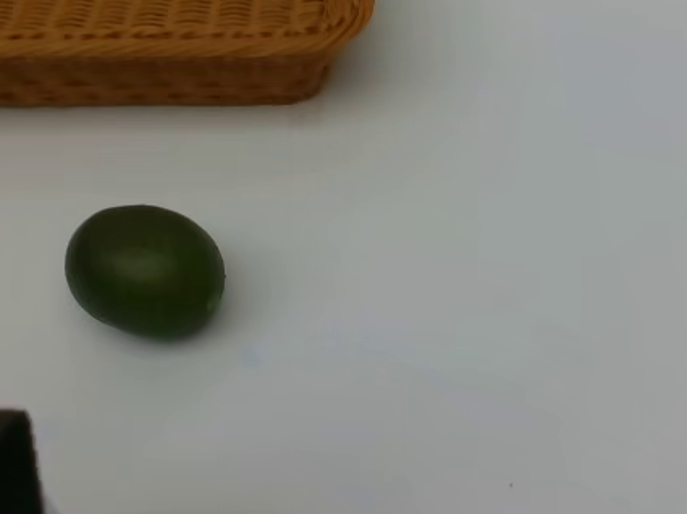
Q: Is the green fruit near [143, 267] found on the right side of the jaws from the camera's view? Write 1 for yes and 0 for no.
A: 0
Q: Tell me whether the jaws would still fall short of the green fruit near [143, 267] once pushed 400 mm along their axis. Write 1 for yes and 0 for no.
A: 0
